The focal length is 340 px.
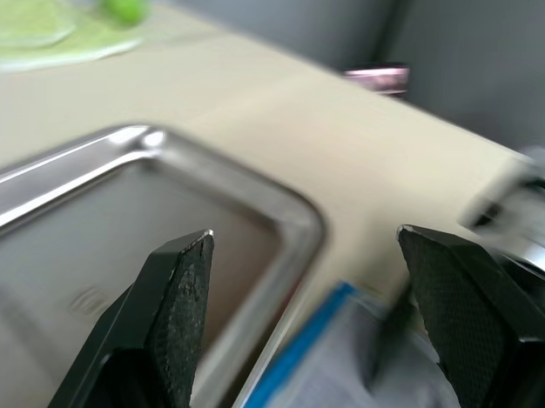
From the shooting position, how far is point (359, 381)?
19.6 cm

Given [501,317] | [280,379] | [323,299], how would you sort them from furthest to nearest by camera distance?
[323,299] → [280,379] → [501,317]

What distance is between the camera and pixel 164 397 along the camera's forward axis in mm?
62

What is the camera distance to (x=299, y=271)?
0.797 ft

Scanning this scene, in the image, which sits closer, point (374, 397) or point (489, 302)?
point (489, 302)

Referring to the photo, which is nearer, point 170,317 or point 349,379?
point 170,317

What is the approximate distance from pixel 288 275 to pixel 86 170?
0.185 meters

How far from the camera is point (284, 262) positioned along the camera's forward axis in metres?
0.250

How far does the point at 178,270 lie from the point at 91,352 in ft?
0.070

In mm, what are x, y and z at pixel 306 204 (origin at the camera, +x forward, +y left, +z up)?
(292, -29, 0)

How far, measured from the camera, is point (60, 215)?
0.242m

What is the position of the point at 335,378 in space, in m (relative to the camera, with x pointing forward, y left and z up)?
(0.194, -0.036, -0.099)

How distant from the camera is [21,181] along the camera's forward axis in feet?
0.791

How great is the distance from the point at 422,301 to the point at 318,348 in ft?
0.427

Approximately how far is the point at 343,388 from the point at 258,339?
0.179 feet

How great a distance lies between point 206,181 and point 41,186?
125 millimetres

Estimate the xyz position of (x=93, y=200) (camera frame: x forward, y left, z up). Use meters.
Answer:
(0.260, 0.135, 0.003)

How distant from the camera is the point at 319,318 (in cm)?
22.0

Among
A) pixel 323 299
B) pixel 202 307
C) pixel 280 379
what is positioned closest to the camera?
pixel 202 307

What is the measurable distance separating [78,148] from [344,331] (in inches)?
9.58

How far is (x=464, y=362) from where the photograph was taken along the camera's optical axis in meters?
0.069

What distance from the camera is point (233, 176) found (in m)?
0.306
